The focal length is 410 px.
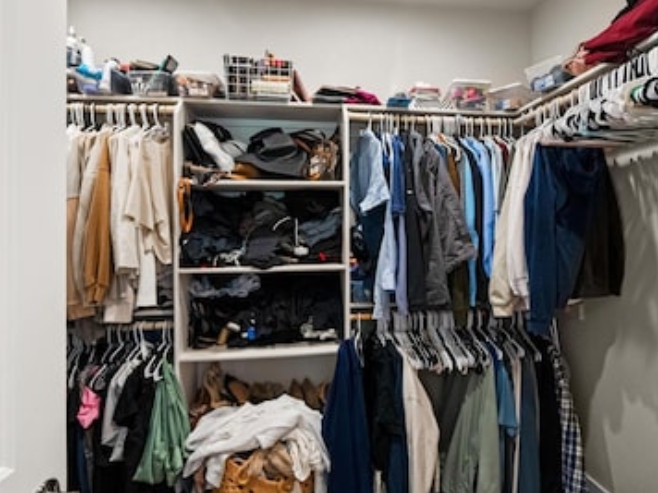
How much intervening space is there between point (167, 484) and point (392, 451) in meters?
0.92

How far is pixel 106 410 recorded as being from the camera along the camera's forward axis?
1.71 metres

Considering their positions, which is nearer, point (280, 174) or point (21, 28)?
point (21, 28)

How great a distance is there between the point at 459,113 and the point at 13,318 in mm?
1877

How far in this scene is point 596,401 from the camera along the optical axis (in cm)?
183

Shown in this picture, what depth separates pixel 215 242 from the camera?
75.3 inches

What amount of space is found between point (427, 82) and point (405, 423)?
183 cm

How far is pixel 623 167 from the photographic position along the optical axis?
5.37 feet

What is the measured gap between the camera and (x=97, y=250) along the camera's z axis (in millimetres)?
1734

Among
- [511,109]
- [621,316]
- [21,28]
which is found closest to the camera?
[21,28]

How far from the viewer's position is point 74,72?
1.84 meters

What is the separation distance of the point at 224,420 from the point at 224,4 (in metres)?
2.06

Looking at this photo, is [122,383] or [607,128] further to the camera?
[122,383]

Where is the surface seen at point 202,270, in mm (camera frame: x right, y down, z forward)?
(-525, 102, 1810)

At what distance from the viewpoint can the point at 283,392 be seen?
7.06 ft

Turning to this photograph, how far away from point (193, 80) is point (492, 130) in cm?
146

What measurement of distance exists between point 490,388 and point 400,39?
1918 millimetres

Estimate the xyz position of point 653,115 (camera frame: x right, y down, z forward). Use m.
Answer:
(0.97, -0.39, 1.11)

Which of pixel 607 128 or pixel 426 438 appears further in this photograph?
pixel 426 438

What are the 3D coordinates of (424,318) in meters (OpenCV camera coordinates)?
(0.49, 0.36, 1.99)

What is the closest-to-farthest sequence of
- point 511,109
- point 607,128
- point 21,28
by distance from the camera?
1. point 21,28
2. point 607,128
3. point 511,109

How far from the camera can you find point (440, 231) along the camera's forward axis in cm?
175

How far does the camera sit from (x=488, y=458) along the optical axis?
1.75m
